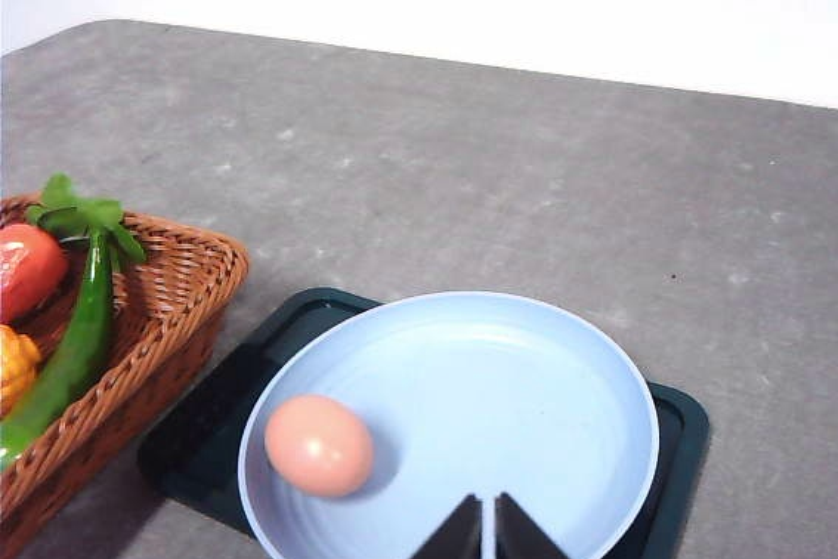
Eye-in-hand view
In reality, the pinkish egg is 53 millimetres wide.
